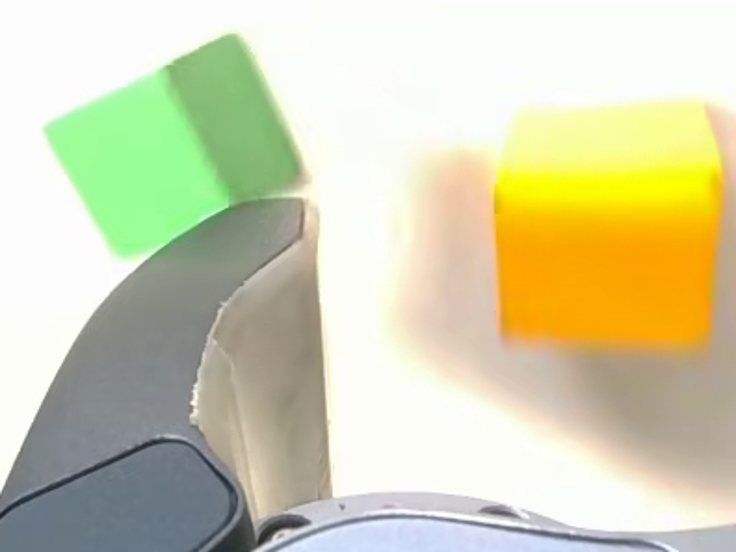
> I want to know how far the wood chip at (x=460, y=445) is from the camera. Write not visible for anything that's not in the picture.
not visible
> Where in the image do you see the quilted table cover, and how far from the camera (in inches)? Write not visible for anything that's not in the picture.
not visible
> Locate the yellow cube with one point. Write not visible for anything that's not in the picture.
(x=608, y=229)
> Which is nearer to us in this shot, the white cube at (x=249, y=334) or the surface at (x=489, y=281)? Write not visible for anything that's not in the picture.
not visible
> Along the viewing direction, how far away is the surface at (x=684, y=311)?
The depth at the surface at (x=684, y=311) is 5.7 inches.
